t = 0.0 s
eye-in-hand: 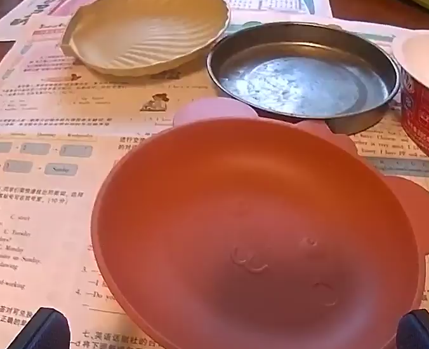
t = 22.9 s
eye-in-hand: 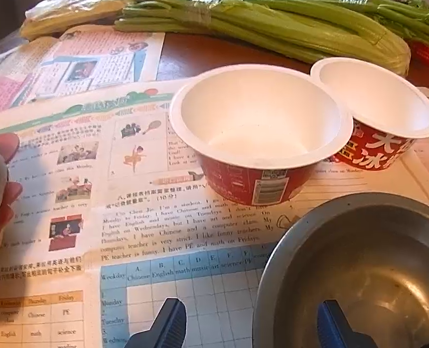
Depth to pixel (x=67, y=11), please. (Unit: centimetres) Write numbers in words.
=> forty-one centimetres
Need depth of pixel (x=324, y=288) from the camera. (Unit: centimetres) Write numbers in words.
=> fourteen centimetres
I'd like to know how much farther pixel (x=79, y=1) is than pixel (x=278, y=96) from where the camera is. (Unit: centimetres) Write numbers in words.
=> twenty centimetres
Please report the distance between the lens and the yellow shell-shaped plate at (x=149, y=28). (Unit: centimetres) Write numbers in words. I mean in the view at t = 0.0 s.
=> thirty-three centimetres
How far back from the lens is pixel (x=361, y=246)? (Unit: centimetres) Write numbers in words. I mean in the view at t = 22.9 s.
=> fifteen centimetres
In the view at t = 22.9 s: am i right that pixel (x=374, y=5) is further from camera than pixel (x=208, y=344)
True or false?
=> true
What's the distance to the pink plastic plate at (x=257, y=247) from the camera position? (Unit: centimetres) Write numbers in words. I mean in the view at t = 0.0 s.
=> nineteen centimetres
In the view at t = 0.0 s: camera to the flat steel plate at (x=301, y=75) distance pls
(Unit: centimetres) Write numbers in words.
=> twenty-nine centimetres
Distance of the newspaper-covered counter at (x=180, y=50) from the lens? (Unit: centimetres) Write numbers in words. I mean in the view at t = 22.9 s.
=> thirty-six centimetres
